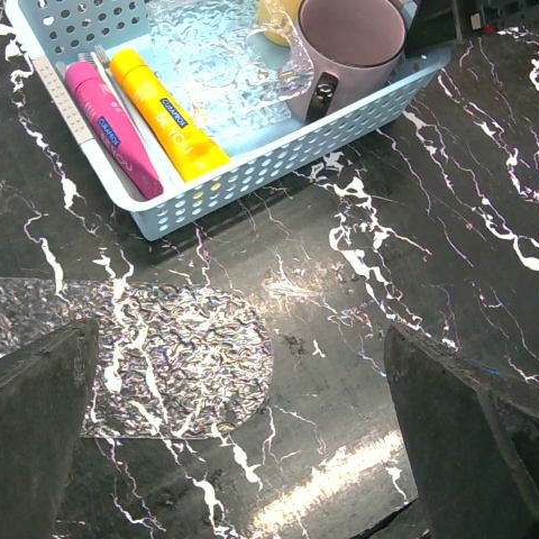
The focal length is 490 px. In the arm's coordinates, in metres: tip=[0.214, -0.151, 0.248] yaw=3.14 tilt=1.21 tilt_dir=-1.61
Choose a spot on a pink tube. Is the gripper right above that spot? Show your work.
Pink tube: pixel (115, 129)
Where the gripper would land: (211, 397)
Gap right in the picture ≈ -0.084 m
Gap up in the picture ≈ 0.205 m
Picture right, in the arm's axes = (cos(yaw), sin(yaw)) = (cos(3.14), sin(3.14)) = (-1.000, 0.002)
Picture up, in the arm's axes = (-sin(yaw), cos(yaw)) = (-0.002, -1.000)
Move = gap right · picture right + gap up · picture up = -0.084 · (-1.000, 0.002) + 0.205 · (-0.002, -1.000) = (0.084, -0.205) m
Goal = tip + move = (0.214, -0.151) + (0.084, -0.205) = (0.298, -0.356) m
Distance to move = √(0.084² + (-0.205)²) = 0.222 m
Lined up (within 0.02 m)? 0.222 ≥ 0.02, so no
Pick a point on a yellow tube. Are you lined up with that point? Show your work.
Yellow tube: pixel (194, 152)
Where the gripper would land: (211, 397)
Gap right in the picture ≈ -0.020 m
Gap up in the picture ≈ 0.196 m
Picture right, in the arm's axes = (cos(yaw), sin(yaw)) = (cos(3.14), sin(3.14)) = (-1.000, 0.002)
Picture up, in the arm's axes = (-sin(yaw), cos(yaw)) = (-0.002, -1.000)
Move = gap right · picture right + gap up · picture up = -0.020 · (-1.000, 0.002) + 0.196 · (-0.002, -1.000) = (0.020, -0.196) m
Goal = tip + move = (0.214, -0.151) + (0.020, -0.196) = (0.234, -0.347) m
Distance to move = √(0.020² + (-0.196)²) = 0.197 m
Lined up (within 0.02 m)? 0.197 ≥ 0.02, so no
